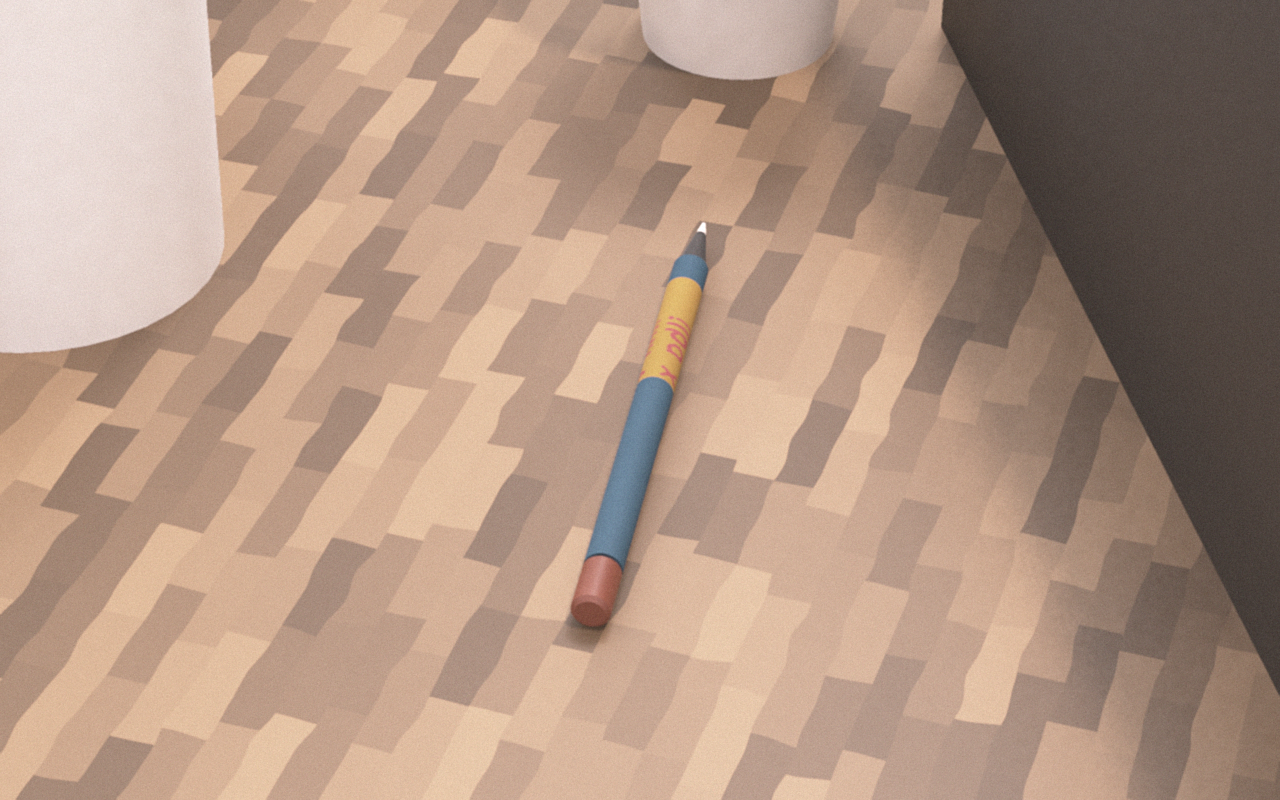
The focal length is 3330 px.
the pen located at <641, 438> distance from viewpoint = 71.2 cm
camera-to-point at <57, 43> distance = 70.5 cm
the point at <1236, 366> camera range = 66.5 cm
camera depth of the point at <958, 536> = 69.9 cm
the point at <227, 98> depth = 83.8 cm
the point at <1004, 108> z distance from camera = 81.8 cm
